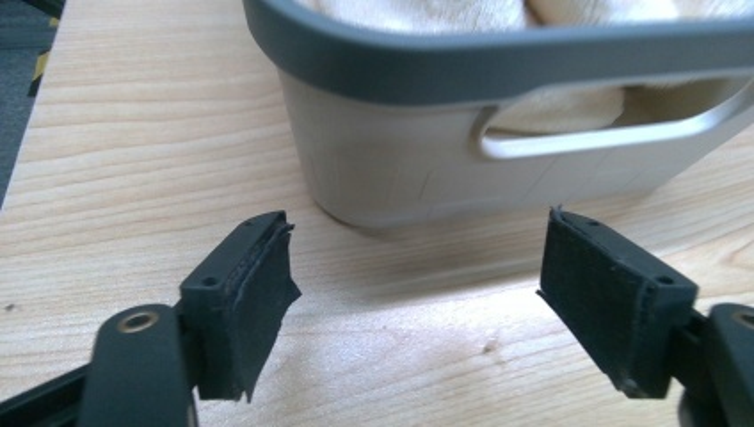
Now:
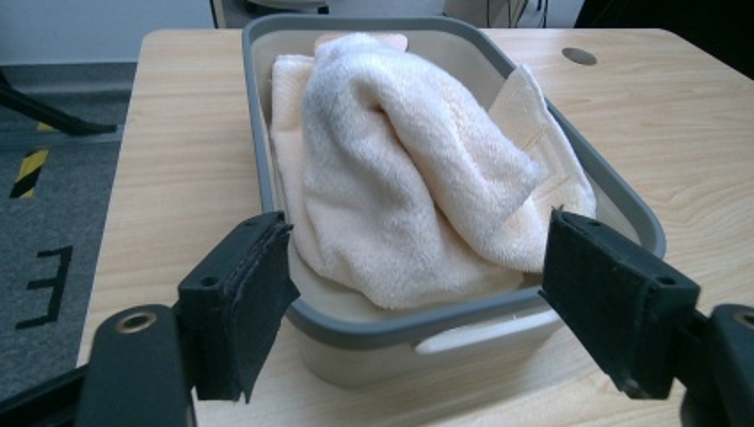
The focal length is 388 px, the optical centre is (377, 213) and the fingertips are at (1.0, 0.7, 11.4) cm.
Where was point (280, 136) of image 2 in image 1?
out of view
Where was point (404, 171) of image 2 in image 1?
out of view
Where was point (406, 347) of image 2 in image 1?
[464, 135]
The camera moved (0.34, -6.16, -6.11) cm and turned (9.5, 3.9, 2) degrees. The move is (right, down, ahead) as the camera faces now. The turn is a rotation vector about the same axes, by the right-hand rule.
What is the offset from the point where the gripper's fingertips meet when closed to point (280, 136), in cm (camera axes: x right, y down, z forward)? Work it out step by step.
In image 1: out of view, so can't triangulate
Depth by eye ≈ 31.2 cm
Right of the camera = (x - centre x) * depth / focal length = (280 - 377) * 31.2 / 388 = -7.8 cm
Down from the camera = (y - centre y) * depth / focal length = (136 - 213) * 31.2 / 388 = -6.2 cm
From the fingertips = (right, down, depth) - fingertips = (-7.8, -6.2, 31.2) - (1.0, 0.7, 11.4) = (-8.8, -6.9, 19.8) cm
Between the fingers? no
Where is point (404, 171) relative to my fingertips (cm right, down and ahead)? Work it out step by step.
In image 1: out of view, so can't triangulate
Depth by eye ≈ 18.7 cm
Right of the camera = (x - centre x) * depth / focal length = (404 - 377) * 18.7 / 388 = 1.3 cm
Down from the camera = (y - centre y) * depth / focal length = (171 - 213) * 18.7 / 388 = -2.0 cm
From the fingertips = (right, down, depth) - fingertips = (1.3, -2.0, 18.7) - (1.0, 0.7, 11.4) = (0.3, -2.7, 7.3) cm
Between the fingers? no
